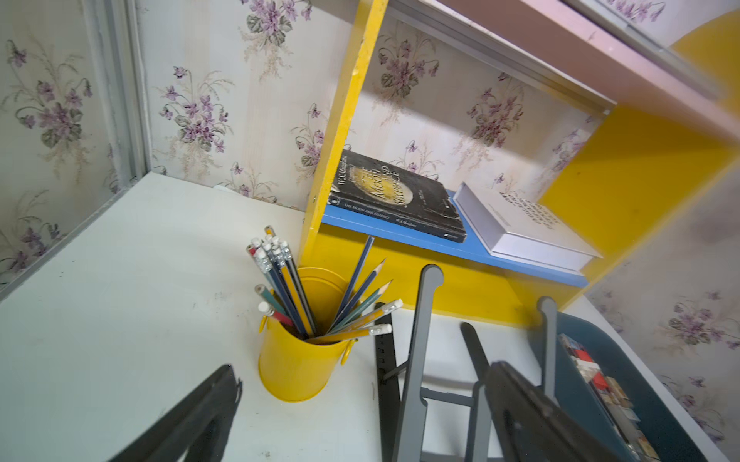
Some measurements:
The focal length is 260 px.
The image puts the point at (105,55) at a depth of 384 millimeters.
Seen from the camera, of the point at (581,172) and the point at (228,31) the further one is the point at (581,172).
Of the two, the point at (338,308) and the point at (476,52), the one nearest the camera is the point at (338,308).
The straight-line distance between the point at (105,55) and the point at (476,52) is 576 millimeters.
